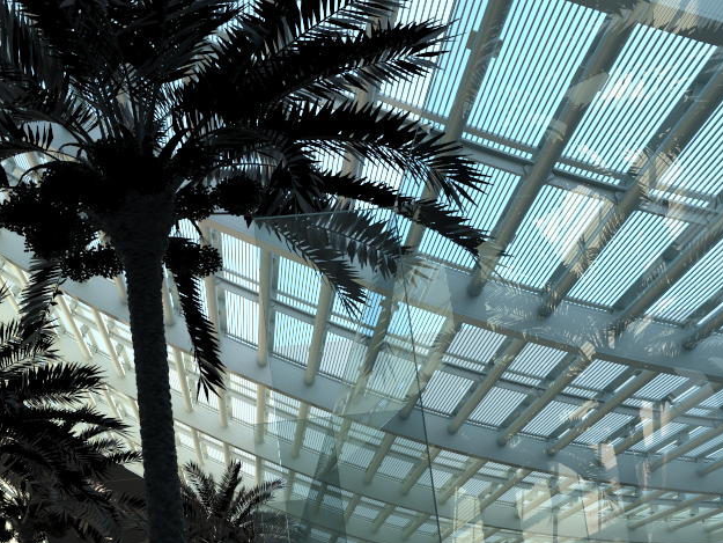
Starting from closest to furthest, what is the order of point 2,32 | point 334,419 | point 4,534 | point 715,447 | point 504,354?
point 715,447
point 504,354
point 334,419
point 2,32
point 4,534

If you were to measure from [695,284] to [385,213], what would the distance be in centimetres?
230

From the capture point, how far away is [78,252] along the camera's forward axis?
755cm

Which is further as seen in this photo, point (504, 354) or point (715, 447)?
point (504, 354)

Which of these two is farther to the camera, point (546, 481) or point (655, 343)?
point (546, 481)

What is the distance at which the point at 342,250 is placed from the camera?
367 centimetres

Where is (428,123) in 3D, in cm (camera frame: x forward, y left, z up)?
(313, -19, 42)

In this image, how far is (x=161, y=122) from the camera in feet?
27.2

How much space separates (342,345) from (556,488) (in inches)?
59.6

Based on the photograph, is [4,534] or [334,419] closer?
[334,419]

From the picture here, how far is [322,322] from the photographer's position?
3.56m

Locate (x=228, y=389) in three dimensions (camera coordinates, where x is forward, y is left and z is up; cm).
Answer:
(2209, 292, -255)

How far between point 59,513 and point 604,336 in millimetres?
16893

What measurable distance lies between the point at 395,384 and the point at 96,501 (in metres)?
10.8

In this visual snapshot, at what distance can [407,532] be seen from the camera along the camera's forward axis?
3294mm

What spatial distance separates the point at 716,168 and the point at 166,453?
5684 millimetres

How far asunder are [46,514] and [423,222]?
53.0 ft

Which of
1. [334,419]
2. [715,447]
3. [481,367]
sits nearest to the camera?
[715,447]

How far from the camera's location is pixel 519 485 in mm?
2369

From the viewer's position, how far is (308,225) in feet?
12.1

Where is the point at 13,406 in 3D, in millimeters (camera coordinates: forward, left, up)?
(10833, 3824, -1441)

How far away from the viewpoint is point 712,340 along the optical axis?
1445 millimetres

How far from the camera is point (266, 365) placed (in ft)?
62.7
